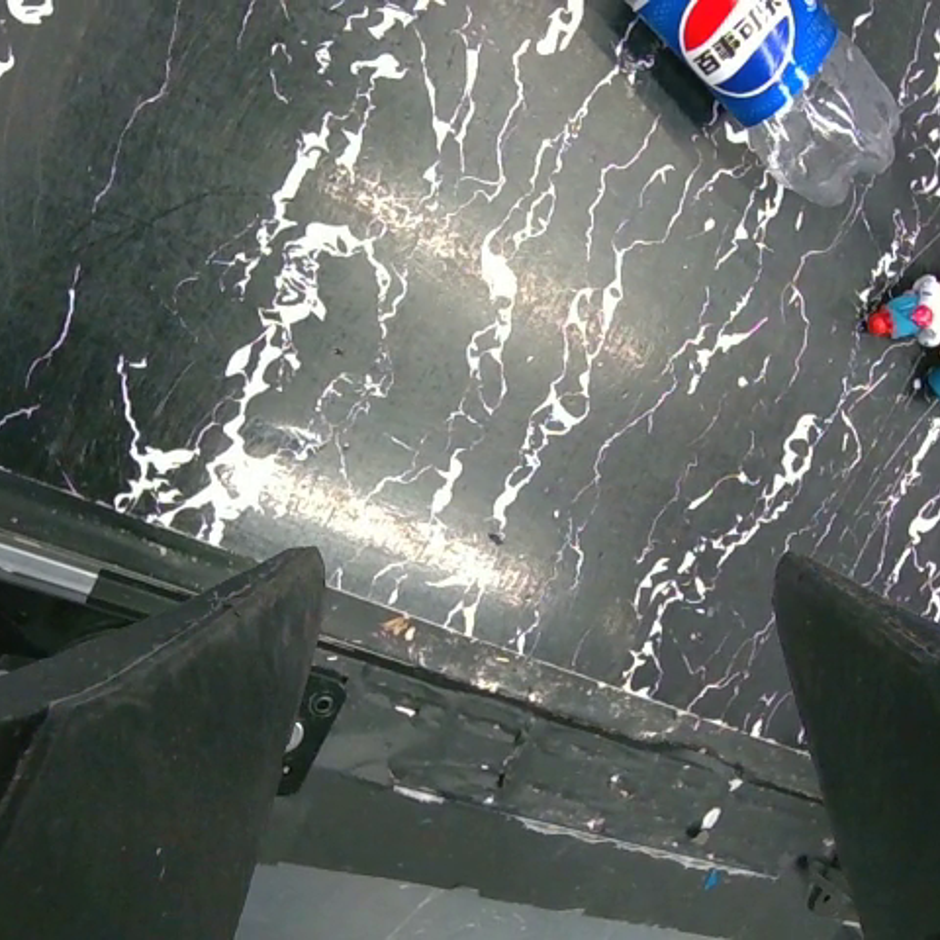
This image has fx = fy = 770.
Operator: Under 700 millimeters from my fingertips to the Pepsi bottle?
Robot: Yes.
